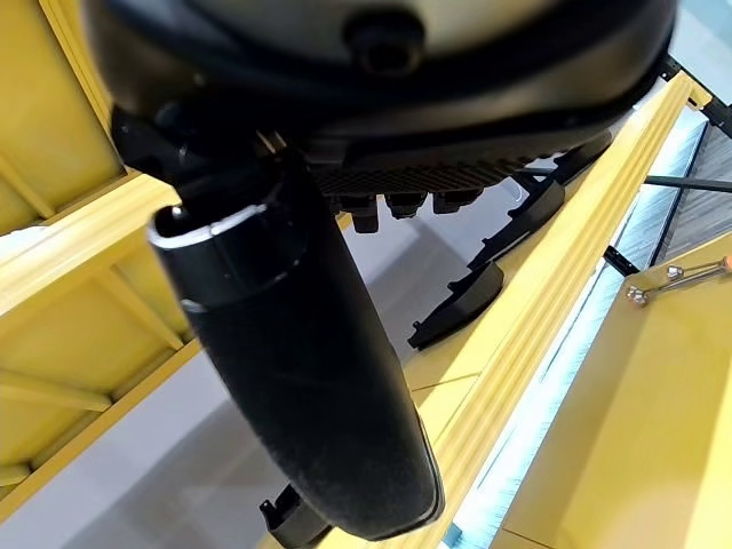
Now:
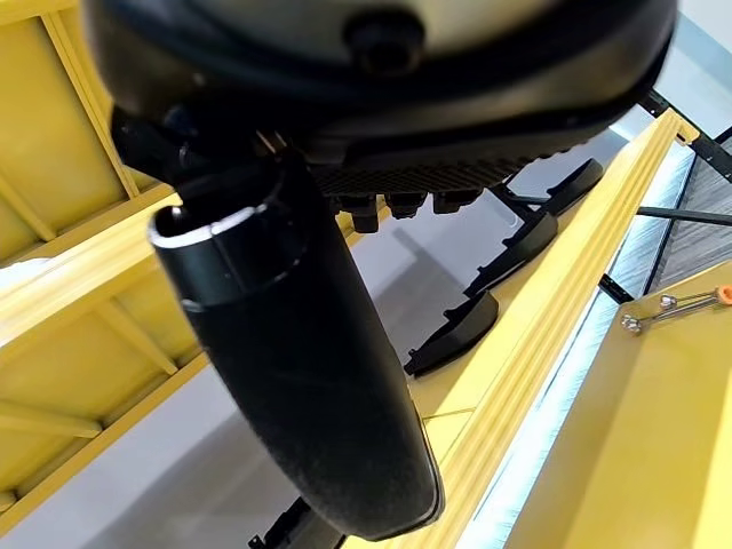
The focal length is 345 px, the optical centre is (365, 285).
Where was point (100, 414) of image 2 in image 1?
[108, 388]
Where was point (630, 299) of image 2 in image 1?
[636, 271]
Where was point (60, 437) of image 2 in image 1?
[69, 410]
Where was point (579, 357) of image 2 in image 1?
[583, 330]
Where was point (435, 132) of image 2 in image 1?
on the gripper
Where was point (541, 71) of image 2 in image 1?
on the gripper
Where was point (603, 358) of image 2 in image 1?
[607, 331]
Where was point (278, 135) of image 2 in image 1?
on the gripper
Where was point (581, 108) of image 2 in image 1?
on the gripper
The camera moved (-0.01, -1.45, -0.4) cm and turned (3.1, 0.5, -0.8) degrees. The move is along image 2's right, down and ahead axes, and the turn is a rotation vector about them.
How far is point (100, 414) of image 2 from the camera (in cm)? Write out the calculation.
Same point in image 1: (108, 388)
Lens distortion: small
Corrected for the turn = (108, 388) rotated by (-3.1, -0.5, 0.8) degrees = (97, 406)
Parallax in y = 406 - 414 = -8 px, too small to triangulate
Depth ≈ 52.1 cm
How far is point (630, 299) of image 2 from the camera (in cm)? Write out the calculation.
Same point in image 1: (636, 271)
Lens distortion: small
Corrected for the turn = (636, 271) rotated by (-3.1, -0.5, 0.8) degrees = (631, 293)
Parallax in y = 293 - 299 = -6 px, too small to triangulate
Depth ≈ 101.7 cm
